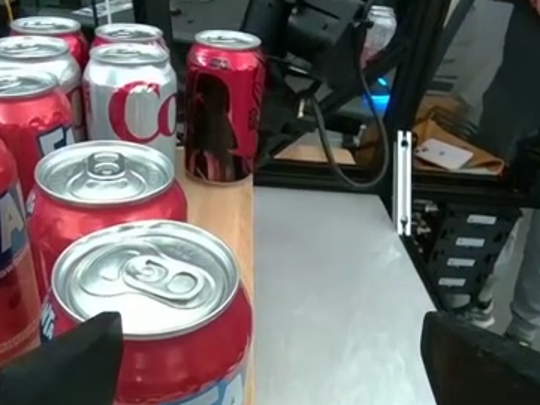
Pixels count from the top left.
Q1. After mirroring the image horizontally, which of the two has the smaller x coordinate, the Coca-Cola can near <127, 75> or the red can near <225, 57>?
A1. The red can.

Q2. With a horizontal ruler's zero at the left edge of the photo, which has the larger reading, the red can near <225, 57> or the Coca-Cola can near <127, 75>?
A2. The red can.

